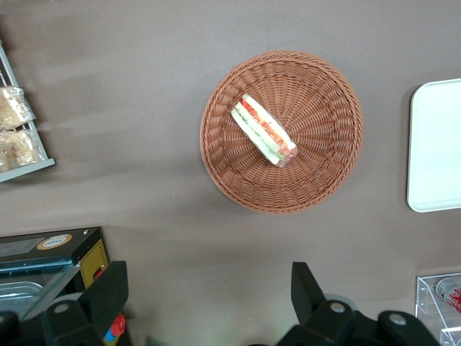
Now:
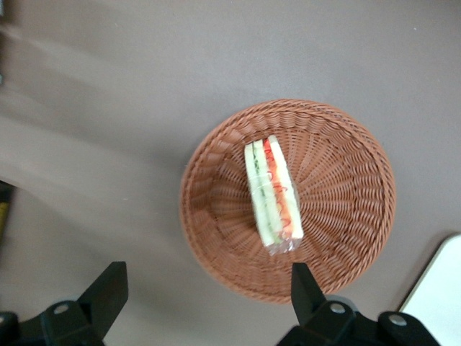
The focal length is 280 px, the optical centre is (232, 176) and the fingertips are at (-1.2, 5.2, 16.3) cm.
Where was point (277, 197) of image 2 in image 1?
[267, 130]
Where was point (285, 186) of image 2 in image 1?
[269, 121]
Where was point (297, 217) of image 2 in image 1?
[285, 135]
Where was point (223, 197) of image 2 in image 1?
[236, 155]
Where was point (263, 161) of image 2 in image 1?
[247, 114]
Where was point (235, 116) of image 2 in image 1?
[212, 95]
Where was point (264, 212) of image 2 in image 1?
[264, 144]
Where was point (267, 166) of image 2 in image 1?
[251, 116]
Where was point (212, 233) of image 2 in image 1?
[243, 184]
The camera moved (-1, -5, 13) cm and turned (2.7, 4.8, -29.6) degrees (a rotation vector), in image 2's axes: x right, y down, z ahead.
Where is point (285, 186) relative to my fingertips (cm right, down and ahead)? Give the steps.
Same point in image 1: (269, 121)
Lens distortion: small
With the camera's turn undone = (269, 121) rotated by (-2.7, -4.8, 29.6) degrees = (265, 154)
Shift in y = 154 - 186 = -32 px
Pixels from centre = 154 - 176 = -22 px
Depth = (focal length · move down - pixels from centre · move ahead) / shift = (280 · (-5) - (-22) · 13) / (-32) = (-1400 - (-286)) / (-32) = -1114 / (-32) = 34.8 cm
Right of the camera = (x - centre x) · depth / focal length = (285 - 232) · 34.8 / 280 = 6.6 cm
Down from the camera = (y - centre y) · depth / focal length = (186 - 176) · 34.8 / 280 = 1.2 cm
From the fingertips = (right, down, depth) - fingertips = (6.6, 1.2, 34.8) - (-1.2, 5.2, 16.3) = (7.8, -4.0, 18.5) cm
Between the fingers? no
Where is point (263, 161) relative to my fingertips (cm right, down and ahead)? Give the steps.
Same point in image 1: (247, 114)
Lens distortion: small
With the camera's turn undone = (247, 114) rotated by (-2.7, -4.8, 29.6) degrees = (249, 137)
Shift in y = 137 - 161 = -24 px
Pixels from centre = 137 - 176 = -39 px
Depth = (focal length · move down - pixels from centre · move ahead) / shift = (280 · (-5) - (-39) · 13) / (-24) = (-1400 - (-507)) / (-24) = -893 / (-24) = 37.2 cm
Right of the camera = (x - centre x) · depth / focal length = (263 - 232) · 37.2 / 280 = 4.1 cm
Down from the camera = (y - centre y) · depth / focal length = (161 - 176) · 37.2 / 280 = -2.0 cm
From the fingertips = (right, down, depth) - fingertips = (4.1, -2.0, 37.2) - (-1.2, 5.2, 16.3) = (5.3, -7.2, 20.9) cm
Between the fingers? no
